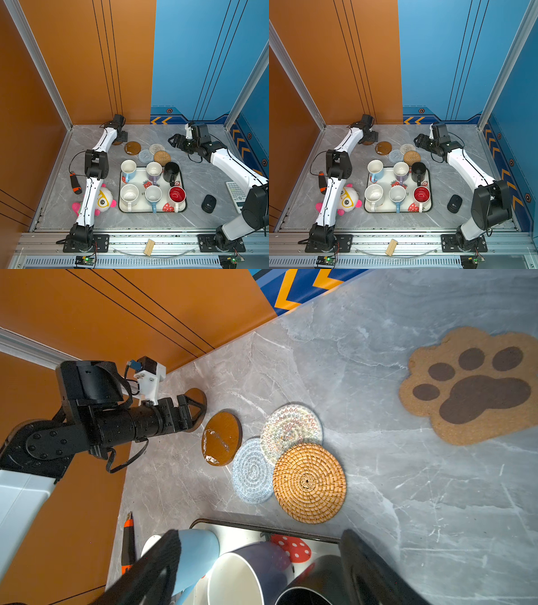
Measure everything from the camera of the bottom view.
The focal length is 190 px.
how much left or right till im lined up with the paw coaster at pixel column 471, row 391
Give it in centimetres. Right 22.7 centimetres
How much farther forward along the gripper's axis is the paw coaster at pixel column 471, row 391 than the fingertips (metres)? 0.135 metres
